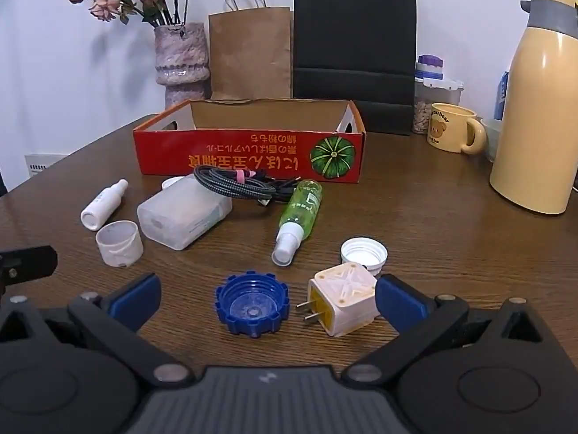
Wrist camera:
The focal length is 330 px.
- estimated 3D distance, the red box at (251, 153) to the blue cap at (253, 303): 24.2 cm
- the blue cap camera range: 23.6 cm
- gripper opening for the blue cap: 5.3 cm
